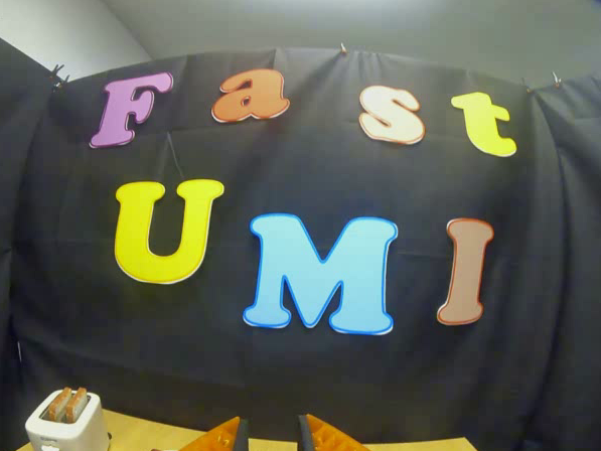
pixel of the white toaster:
(67, 437)
